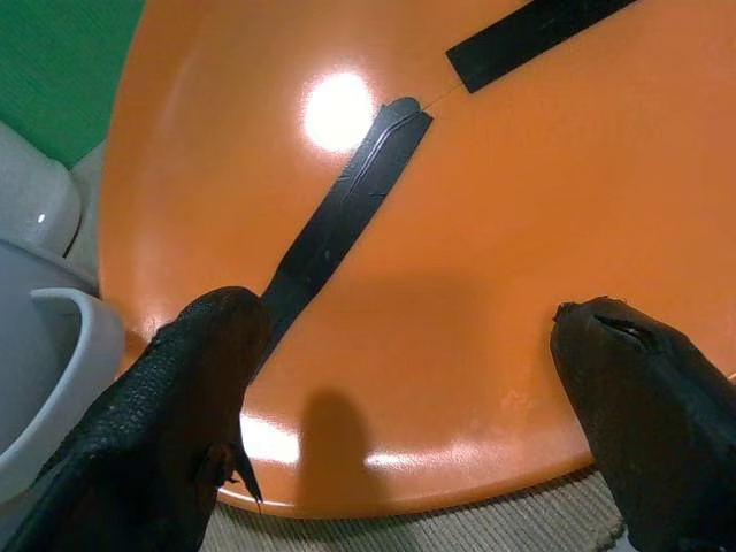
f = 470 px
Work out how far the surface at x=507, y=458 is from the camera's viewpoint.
Approximately 9.9 centimeters

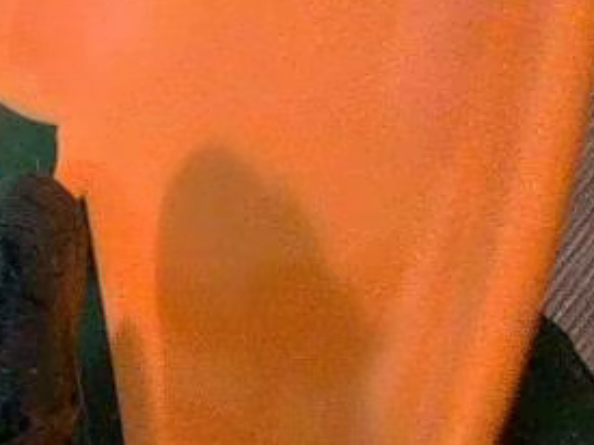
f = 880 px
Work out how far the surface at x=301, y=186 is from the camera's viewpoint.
Approximately 8.7 centimeters

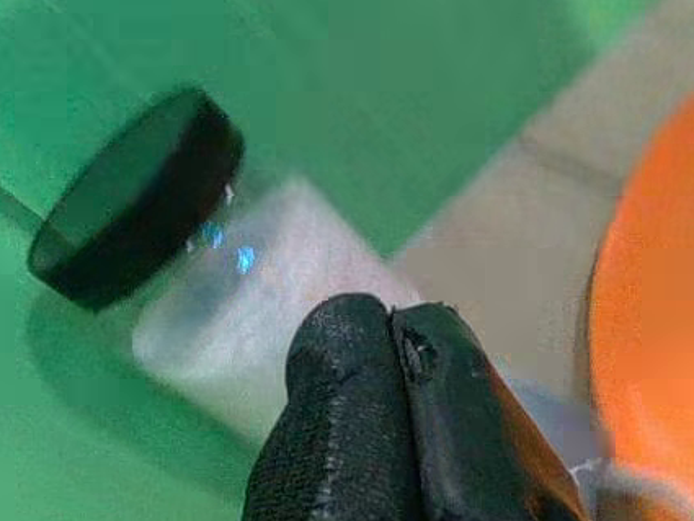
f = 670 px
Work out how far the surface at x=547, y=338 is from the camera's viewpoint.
Approximately 28.4 centimeters

